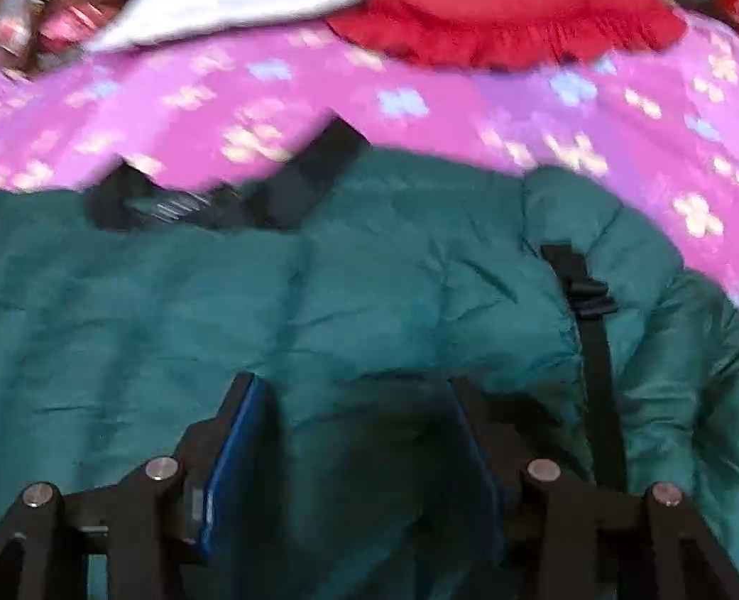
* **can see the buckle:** Yes.
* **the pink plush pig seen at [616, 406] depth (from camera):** Not in frame.
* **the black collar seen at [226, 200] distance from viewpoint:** 20.1 centimeters.
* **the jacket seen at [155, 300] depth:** 14.5 centimeters.
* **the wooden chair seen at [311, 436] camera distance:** Wooden chair not found.
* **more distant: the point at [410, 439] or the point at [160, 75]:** The point at [160, 75].
